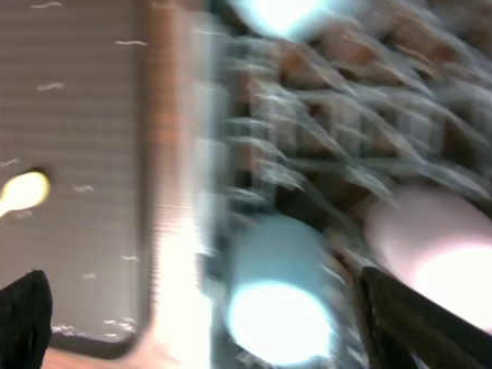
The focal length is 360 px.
What's the horizontal offset of the yellow spoon from the tool tip in this view (centimetres)? A rough figure will do.
Answer: Left 18 centimetres
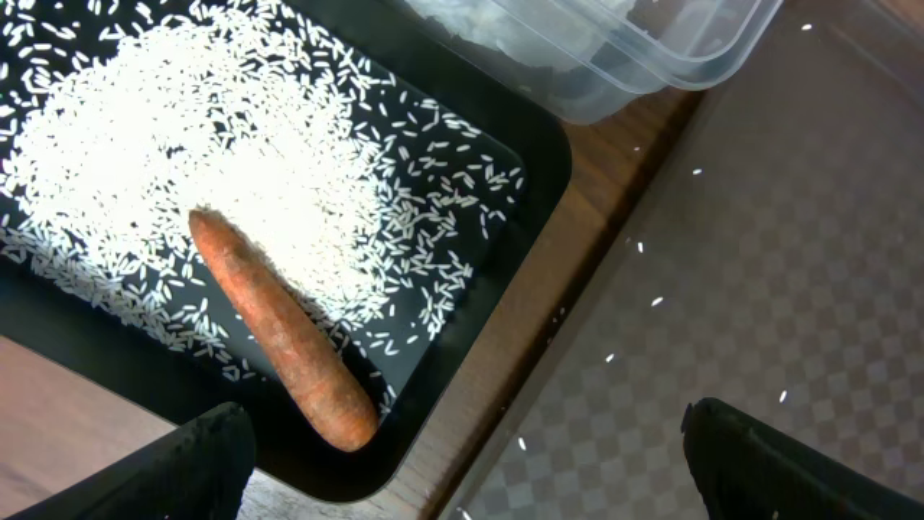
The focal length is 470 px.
What's the horizontal offset of the black tray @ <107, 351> from the tool tip in this view (centimetres)? A rough figure will do.
Answer: Left 15 centimetres
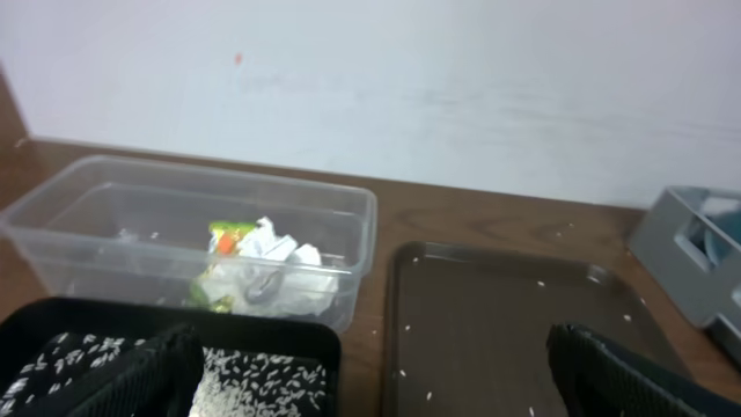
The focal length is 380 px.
What's the horizontal offset of the black tray @ <479, 300> from the tool tip in this view (centimetres)? A rough figure will do.
Answer: Right 12 centimetres
